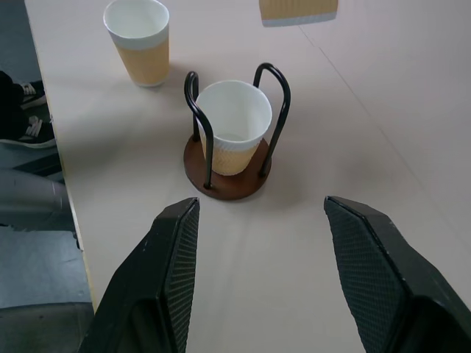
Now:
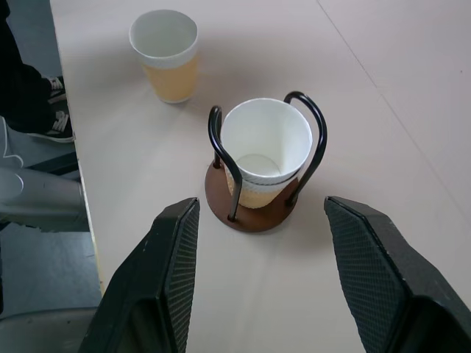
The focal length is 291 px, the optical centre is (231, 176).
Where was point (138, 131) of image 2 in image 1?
[115, 113]
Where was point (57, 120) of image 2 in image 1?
[30, 125]
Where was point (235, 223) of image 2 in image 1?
[211, 190]
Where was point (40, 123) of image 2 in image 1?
[12, 128]
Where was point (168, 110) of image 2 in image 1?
[144, 93]
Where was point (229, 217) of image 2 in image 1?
[205, 185]
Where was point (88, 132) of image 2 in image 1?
[65, 114]
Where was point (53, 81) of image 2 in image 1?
[25, 87]
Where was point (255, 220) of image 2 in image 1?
[231, 189]
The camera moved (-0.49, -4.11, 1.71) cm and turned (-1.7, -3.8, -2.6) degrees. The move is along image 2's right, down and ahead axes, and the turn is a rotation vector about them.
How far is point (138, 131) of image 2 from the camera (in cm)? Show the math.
Same point in image 1: (115, 113)
Lens distortion: small
Without the rotation = (115, 113) rotated by (1.7, 3.8, 2.6) degrees = (139, 101)
Parallax in y = 101 − 131 = -30 px
Pixels from centre = 101 − 176 = -75 px
Depth = (focal length × move down − pixels from centre × move ahead) / parallax = (291 × (-4.11) − (-75) × 1.71) / (-30) = (-1196.01 − (-128.25)) / (-30) = -1067.76 / (-30) = 35.6 cm
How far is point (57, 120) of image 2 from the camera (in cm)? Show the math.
Same point in image 1: (30, 125)
Lens distortion: small
Without the rotation = (30, 125) rotated by (1.7, 3.8, 2.6) degrees = (59, 110)
Parallax in y = 110 − 120 = -10 px
Pixels from centre = 110 − 176 = -66 px
Depth = (focal length × move down − pixels from centre × move ahead) / parallax = (291 × (-4.11) − (-66) × 1.71) / (-10) = (-1196.01 − (-112.86)) / (-10) = -1083.15 / (-10) = 108.3 cm
